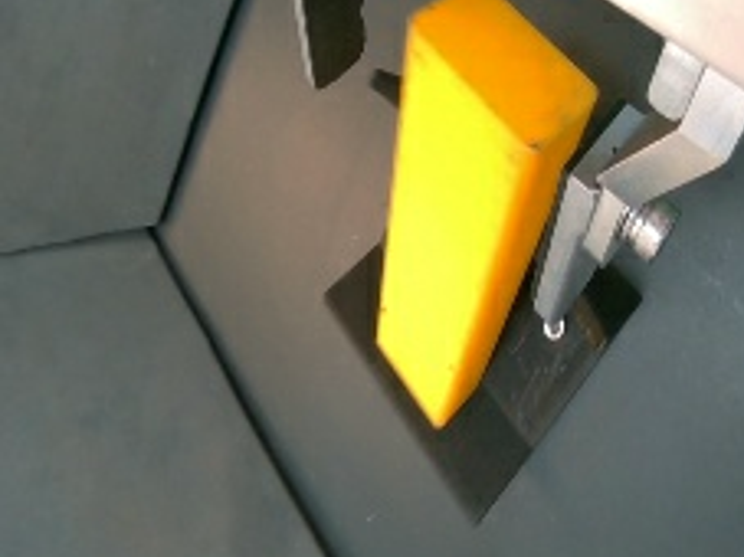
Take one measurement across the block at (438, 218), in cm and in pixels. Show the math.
Actual size ≈ 14.8 cm
Edges: (384, 352), (520, 19)
Apparent size = √((520 − 384)² + (352 − 19)²) = 360 px
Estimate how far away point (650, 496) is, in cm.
23.3
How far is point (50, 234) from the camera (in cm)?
41.1
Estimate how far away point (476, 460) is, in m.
0.25
